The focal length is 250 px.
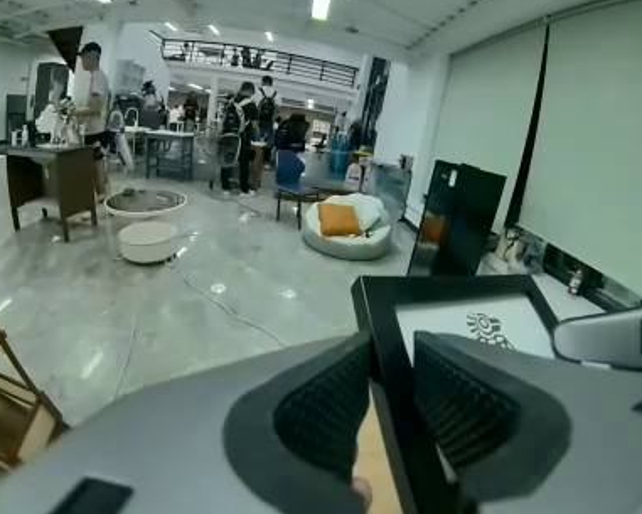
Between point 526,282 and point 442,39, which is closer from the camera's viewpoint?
point 526,282

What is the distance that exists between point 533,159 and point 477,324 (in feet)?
7.307

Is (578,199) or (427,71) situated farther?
(427,71)

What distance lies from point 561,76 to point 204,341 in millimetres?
2967

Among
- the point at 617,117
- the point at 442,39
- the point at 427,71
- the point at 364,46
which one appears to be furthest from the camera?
the point at 364,46

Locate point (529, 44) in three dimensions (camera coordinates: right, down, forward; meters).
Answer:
(1.739, -1.831, 1.230)

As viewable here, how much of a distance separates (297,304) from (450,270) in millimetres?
1055

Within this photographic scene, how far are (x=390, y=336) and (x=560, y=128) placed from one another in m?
2.197

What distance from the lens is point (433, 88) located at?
2673 mm

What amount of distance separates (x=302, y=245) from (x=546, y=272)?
6.966 feet

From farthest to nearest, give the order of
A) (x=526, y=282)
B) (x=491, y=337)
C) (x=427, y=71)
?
1. (x=427, y=71)
2. (x=526, y=282)
3. (x=491, y=337)

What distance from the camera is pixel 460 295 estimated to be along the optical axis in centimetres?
14.6

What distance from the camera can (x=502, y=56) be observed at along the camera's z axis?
157.6 cm

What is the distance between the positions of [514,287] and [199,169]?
190.06 inches

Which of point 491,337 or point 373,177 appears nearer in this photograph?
point 491,337

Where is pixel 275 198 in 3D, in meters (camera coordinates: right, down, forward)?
(-0.693, -0.857, 3.784)

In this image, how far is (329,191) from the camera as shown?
3.782 m

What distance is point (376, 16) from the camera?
7.750 feet

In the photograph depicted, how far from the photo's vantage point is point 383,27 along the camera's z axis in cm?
263.0

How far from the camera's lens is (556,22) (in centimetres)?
91.7

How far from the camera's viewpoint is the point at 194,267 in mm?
1916

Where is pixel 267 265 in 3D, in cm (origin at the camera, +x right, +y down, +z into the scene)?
(-42.4, 7.0, 207.0)

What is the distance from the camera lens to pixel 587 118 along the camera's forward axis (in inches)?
36.91
